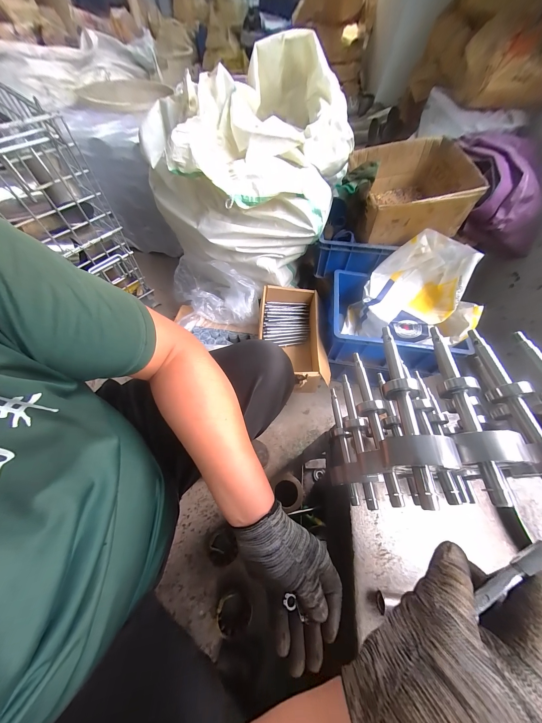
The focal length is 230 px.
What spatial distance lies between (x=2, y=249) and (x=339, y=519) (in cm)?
82.7

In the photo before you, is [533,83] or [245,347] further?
[533,83]

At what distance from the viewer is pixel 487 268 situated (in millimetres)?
933

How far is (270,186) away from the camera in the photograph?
0.62 metres

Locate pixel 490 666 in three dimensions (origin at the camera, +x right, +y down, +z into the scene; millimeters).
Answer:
(134, 187, 142)

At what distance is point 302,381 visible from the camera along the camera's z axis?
25.51 inches

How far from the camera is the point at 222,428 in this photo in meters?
0.30

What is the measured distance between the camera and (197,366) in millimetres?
311

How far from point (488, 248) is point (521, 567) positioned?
1.08 m

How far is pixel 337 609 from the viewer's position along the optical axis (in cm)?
27.4

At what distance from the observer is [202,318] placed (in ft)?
2.85

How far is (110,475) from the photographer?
251 mm

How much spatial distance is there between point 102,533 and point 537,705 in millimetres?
340

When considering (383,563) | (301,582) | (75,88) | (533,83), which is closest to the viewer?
(301,582)

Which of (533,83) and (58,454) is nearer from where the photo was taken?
(58,454)

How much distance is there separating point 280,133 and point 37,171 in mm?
563

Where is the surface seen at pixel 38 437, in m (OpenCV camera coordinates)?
(-0.187, 0.061, 0.186)

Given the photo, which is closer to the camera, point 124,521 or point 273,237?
point 124,521

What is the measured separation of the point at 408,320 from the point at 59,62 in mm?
1837

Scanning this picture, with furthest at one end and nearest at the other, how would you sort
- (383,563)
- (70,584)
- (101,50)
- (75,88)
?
(101,50) → (75,88) → (383,563) → (70,584)

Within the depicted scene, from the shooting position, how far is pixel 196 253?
0.82m

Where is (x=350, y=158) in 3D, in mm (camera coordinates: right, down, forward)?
(249, -631, 722)

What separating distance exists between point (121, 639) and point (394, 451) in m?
0.41
